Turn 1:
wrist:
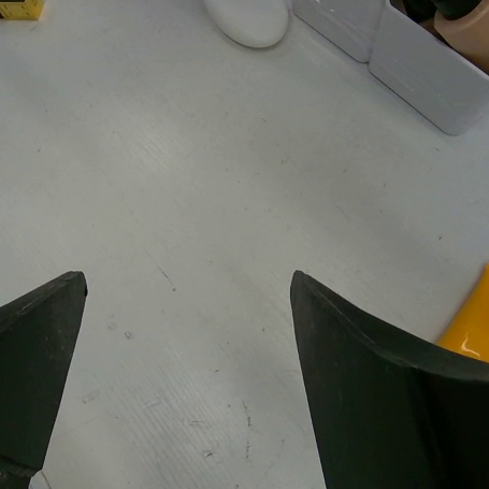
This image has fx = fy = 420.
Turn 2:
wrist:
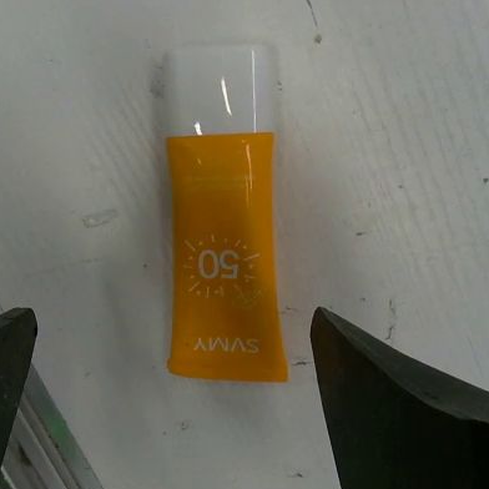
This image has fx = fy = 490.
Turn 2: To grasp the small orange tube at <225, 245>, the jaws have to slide right.
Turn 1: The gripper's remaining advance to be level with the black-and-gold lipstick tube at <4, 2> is 36.2 cm.
